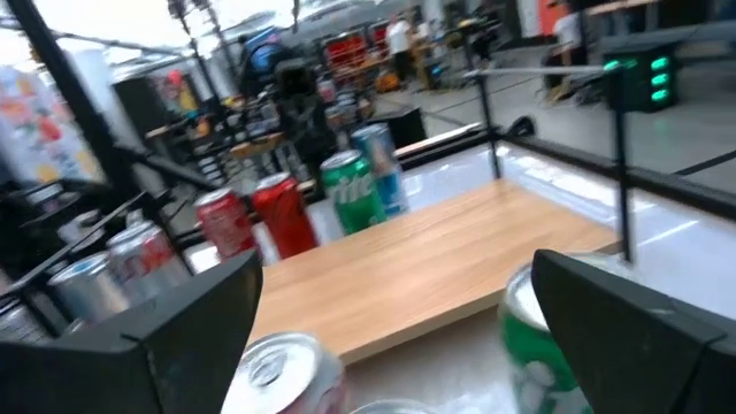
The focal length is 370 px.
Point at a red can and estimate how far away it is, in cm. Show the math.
Position in the image: (280, 207)
Edge pixels: (263, 222), (305, 207)
Size in pixels = √((305 − 263)² + (222 − 207)²) = 45 px
True size ≈ 6.0 cm
Depth = focal length × true size ÷ size in pixels = 370 × 6.0 ÷ 45 = 49.3 cm
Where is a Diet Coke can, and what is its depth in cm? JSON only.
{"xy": [290, 374], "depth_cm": 16.3}
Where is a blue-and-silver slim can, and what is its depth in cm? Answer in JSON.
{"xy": [372, 139], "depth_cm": 57.0}
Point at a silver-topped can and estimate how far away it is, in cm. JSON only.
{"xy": [90, 292], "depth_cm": 36.8}
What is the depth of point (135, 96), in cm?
323.0
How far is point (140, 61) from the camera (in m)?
3.16
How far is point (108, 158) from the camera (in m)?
0.65
